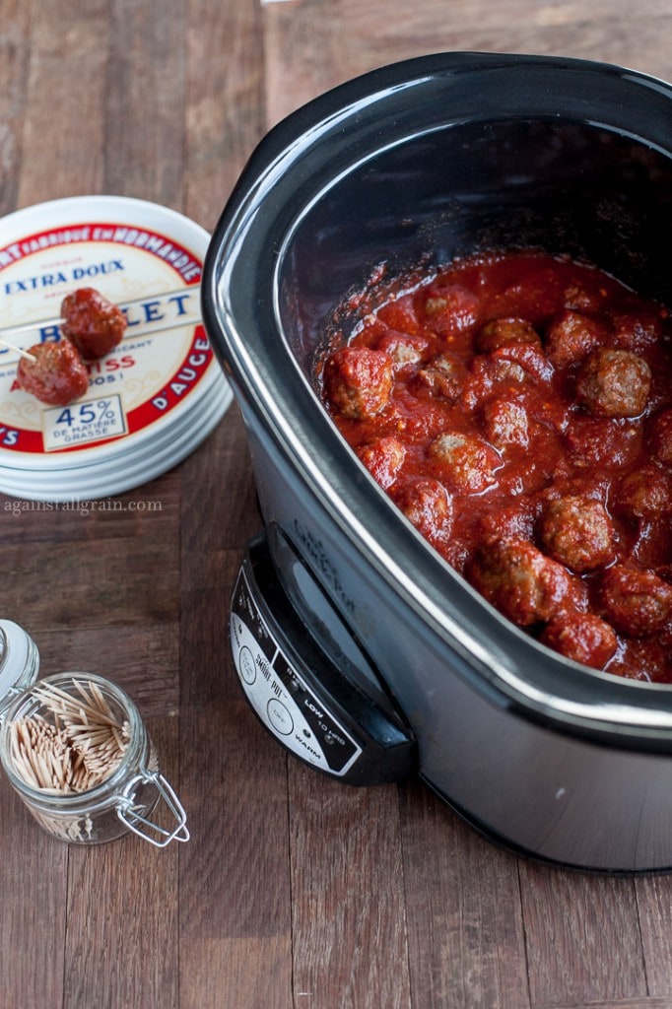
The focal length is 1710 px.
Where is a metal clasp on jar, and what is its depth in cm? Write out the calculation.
Pixel: (144, 822)
Edges: (130, 780), (174, 840)
Size in pixels = √((174 − 130)² + (840 − 780)²) = 74 px
True size ≈ 3.0 cm
Depth = focal length × true size / size in pixels = 1710 × 3.0 / 74 = 69.3 cm
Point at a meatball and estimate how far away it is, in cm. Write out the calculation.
Pixel: (522, 581)
Edges: (472, 557), (583, 607)
Size in pixels = √((583 − 472)² + (607 − 557)²) = 122 px
True size ≈ 4.4 cm
Depth = focal length × true size / size in pixels = 1710 × 4.4 / 122 = 61.7 cm
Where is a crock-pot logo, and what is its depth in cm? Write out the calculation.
Pixel: (323, 565)
Edges: (295, 518), (352, 613)
Size in pixels = √((352 − 295)² + (613 − 518)²) = 111 px
True size ≈ 3.9 cm
Depth = focal length × true size / size in pixels = 1710 × 3.9 / 111 = 60.1 cm
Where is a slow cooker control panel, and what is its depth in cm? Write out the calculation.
Pixel: (306, 686)
Edges: (236, 583), (377, 781)
Size in pixels = √((377 − 236)² + (781 − 583)²) = 243 px
True size ≈ 9.3 cm
Depth = focal length × true size / size in pixels = 1710 × 9.3 / 243 = 65.4 cm
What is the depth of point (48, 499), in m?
0.774
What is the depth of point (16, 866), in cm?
69.1
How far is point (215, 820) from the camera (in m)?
0.694
